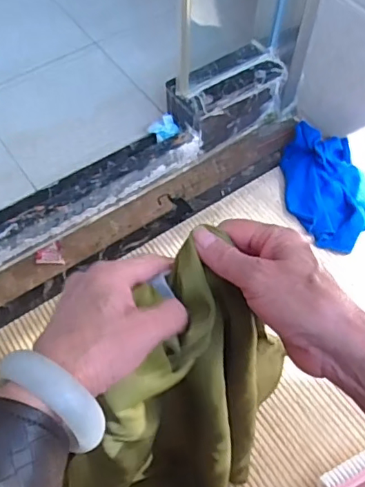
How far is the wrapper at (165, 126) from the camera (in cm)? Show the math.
Edge pixels: (148, 132), (171, 115)
True size ≈ 5.7 cm
Size in the image = √((171 - 148)² + (132 - 115)²) = 29 px
Focal length ≈ 520 px
Depth = focal length · true size / size in the image = 520 · 5.7 / 29 = 102.2 cm
